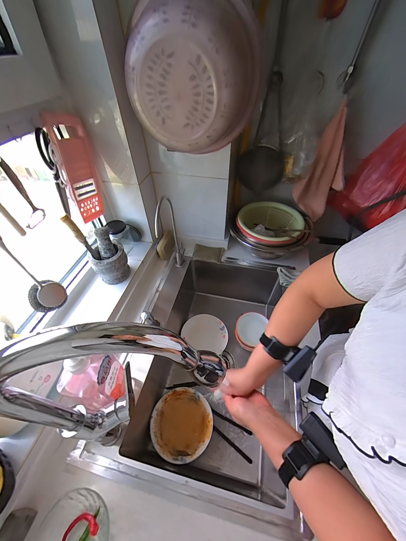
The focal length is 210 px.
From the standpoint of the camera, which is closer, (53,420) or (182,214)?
(53,420)

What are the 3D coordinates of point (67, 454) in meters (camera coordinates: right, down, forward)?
(-0.292, 0.396, 0.455)

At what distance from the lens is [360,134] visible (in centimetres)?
69.9

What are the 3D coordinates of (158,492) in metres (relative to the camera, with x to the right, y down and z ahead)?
(-0.086, 0.430, 0.410)

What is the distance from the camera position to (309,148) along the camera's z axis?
700mm

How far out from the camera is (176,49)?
37.1 centimetres

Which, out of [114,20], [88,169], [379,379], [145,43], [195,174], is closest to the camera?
[379,379]

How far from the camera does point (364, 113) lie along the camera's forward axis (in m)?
0.654

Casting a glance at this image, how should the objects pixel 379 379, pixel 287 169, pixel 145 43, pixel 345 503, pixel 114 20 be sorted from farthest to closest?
pixel 287 169, pixel 114 20, pixel 145 43, pixel 345 503, pixel 379 379

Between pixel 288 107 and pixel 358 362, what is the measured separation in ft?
2.597

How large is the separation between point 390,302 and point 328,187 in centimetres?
68.8

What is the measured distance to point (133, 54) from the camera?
1.316ft

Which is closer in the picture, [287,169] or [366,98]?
[366,98]

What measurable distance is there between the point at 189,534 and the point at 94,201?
0.779 m

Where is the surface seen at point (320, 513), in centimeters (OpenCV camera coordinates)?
(15.4, 32.0, 27.8)

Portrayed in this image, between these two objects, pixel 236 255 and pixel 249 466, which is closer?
pixel 249 466

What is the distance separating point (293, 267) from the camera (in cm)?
80.7

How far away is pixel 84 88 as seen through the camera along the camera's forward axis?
22.40 inches

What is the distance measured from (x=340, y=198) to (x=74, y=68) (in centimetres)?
94.9

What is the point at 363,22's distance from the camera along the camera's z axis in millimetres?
763

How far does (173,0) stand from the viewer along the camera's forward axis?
336 millimetres

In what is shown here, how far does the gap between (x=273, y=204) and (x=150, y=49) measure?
0.652 m

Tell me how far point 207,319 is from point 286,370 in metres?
0.472
